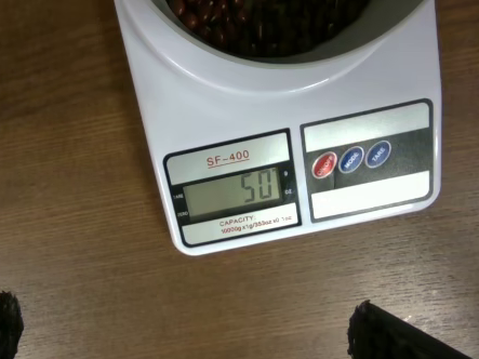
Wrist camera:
1. Please tell me how far I should go up or down in the gripper's frame to center on the red button at (x=327, y=161).
6 mm up
2. gap between jaw tips and the scale at (x=295, y=138)?
123 mm
3. Tell me if the red button at (x=327, y=161) is further right than the fingers. Answer yes or no.
yes
4. Moving forward 50 mm along where it's aimed, does the hand stay short of the red button at (x=327, y=161)? Answer yes or no.
yes
